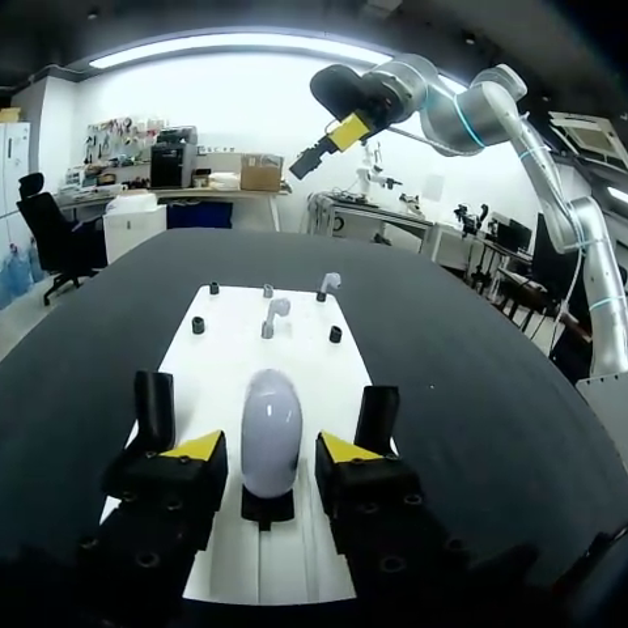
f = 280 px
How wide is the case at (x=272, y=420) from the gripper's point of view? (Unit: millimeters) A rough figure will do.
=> 23
